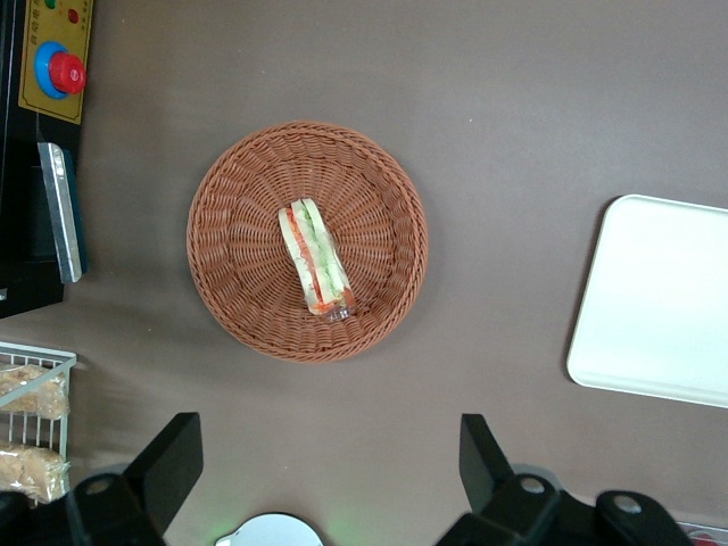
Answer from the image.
Query: More than 10in between the camera and the small triangular wedge sandwich near (315, 257)?
Result: Yes.
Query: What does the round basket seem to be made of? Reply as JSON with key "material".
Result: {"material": "wicker"}
Query: What's the camera's distance to the surface at (378, 270)? Give it in inches. Answer in a sentence.
Result: The distance between the camera and the surface at (378, 270) comes out to 22.8in.
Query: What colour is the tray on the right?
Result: The tray is white.
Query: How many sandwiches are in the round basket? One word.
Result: One
Query: Work out which of the surface at (313, 429) and the surface at (375, 51) is closer to the camera. Answer in a sentence.
Result: Of the surface at (313, 429) and the surface at (375, 51), the shallower in depth is the surface at (375, 51).
Query: Give me the range from the camera to the round reddish-brown woven wicker basket near (233, 183). Give it in inches. Answer in a sentence.
Result: The round reddish-brown woven wicker basket near (233, 183) sits 21.7in from the camera.
